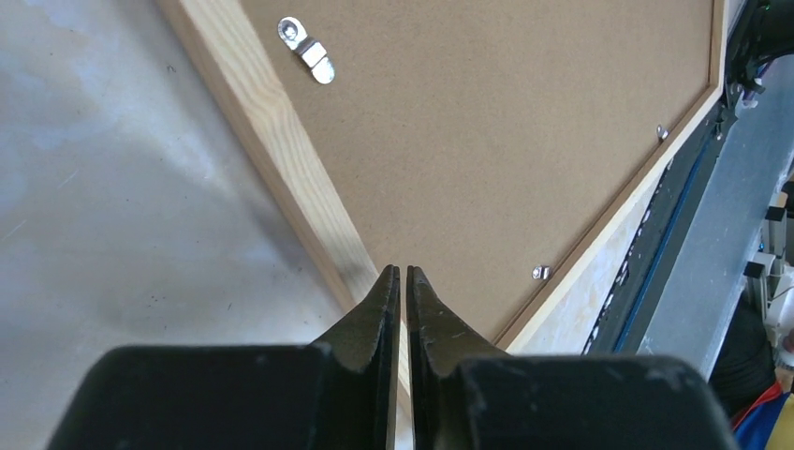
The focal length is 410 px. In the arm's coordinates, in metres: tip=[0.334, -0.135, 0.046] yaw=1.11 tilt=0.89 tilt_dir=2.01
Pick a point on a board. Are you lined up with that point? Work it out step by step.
Board: pixel (467, 163)
Going straight down, the gripper lands at: (369, 262)
Offset right in the picture ≈ 0.066 m
Offset up in the picture ≈ 0.037 m
Picture right, in the arm's axes = (cos(yaw), sin(yaw)) = (cos(1.11), sin(1.11)) = (0.445, 0.896)
Picture up, in the arm's axes = (-sin(yaw), cos(yaw)) = (-0.896, 0.445)
Move = offset right × picture right + offset up × picture up = 0.066 × (0.445, 0.896) + 0.037 × (-0.896, 0.445) = (-0.004, 0.076) m
Target = tip + move = (0.334, -0.135) + (-0.004, 0.076) = (0.330, -0.059) m
Length of the move = √((-0.004)² + 0.076²) = 0.076 m
Lined up (within 0.02 m)? 0.076 ≥ 0.02, so no
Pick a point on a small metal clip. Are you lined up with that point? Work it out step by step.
Small metal clip: pixel (307, 47)
Going straight down, the gripper lands at: (369, 262)
Offset right in the picture ≈ -0.021 m
Offset up in the picture ≈ 0.081 m
Picture right, in the arm's axes = (cos(yaw), sin(yaw)) = (cos(1.11), sin(1.11)) = (0.445, 0.896)
Picture up, in the arm's axes = (-sin(yaw), cos(yaw)) = (-0.896, 0.445)
Move = offset right × picture right + offset up × picture up = -0.021 × (0.445, 0.896) + 0.081 × (-0.896, 0.445) = (-0.082, 0.017) m
Target = tip + move = (0.334, -0.135) + (-0.082, 0.017) = (0.252, -0.118) m
Length of the move = √((-0.082)² + 0.017²) = 0.084 m
Lined up (within 0.02 m)? 0.084 ≥ 0.02, so no
